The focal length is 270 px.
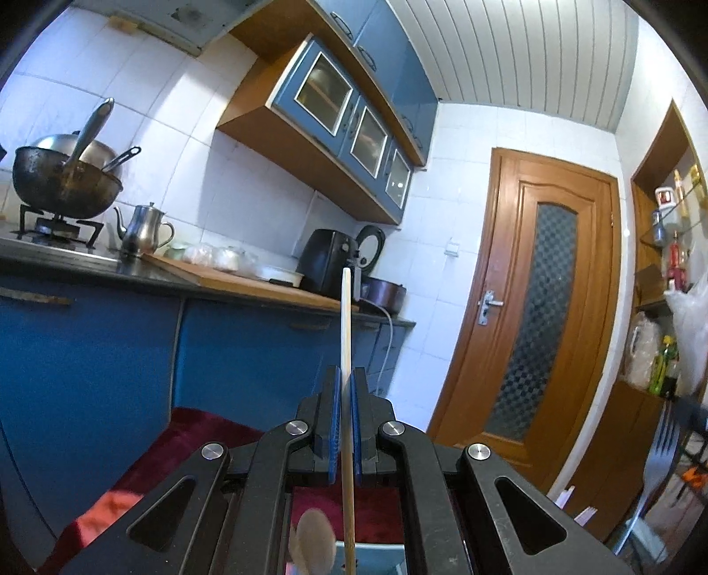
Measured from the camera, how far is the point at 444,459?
6.9cm

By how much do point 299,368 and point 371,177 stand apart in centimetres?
89.4

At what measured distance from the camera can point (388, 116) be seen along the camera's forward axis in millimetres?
1084

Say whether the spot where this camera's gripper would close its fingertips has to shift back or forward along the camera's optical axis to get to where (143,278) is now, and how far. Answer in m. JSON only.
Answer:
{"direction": "forward", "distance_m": 0.189}

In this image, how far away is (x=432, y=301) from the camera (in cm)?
143.1

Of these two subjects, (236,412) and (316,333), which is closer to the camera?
(236,412)

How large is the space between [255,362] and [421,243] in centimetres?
120.0

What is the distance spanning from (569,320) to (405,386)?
97.1 cm

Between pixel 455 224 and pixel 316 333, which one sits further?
pixel 455 224

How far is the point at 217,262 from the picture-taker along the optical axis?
761 mm

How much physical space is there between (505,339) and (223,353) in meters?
1.25

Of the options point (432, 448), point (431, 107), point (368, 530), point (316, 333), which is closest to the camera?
point (432, 448)

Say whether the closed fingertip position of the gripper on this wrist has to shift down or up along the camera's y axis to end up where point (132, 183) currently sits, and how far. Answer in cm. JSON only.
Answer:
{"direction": "up", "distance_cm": 40.6}

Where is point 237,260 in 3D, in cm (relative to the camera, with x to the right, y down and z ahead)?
(-35.0, -13.3, 81.1)

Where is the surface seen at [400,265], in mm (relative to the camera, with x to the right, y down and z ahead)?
(300, -214, 1543)

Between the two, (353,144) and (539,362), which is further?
(539,362)

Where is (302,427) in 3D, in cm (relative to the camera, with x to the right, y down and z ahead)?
(-1.5, 4.0, 8.0)

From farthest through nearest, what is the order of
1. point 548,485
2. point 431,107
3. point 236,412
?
point 431,107, point 548,485, point 236,412

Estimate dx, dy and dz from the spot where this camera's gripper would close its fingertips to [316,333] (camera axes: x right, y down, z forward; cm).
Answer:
(-8.9, 5.1, 63.4)

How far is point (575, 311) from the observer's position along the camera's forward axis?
103.0cm

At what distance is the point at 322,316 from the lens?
0.77 meters

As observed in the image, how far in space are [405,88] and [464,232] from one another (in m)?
0.85

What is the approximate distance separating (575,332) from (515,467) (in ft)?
2.53

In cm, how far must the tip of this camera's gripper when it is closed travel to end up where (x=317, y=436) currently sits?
5.6

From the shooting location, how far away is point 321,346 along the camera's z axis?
2.626 ft

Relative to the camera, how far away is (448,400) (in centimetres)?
130.0

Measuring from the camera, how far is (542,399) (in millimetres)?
1069
